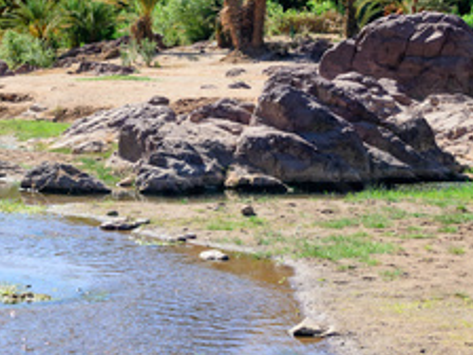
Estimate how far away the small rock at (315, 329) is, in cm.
744.9
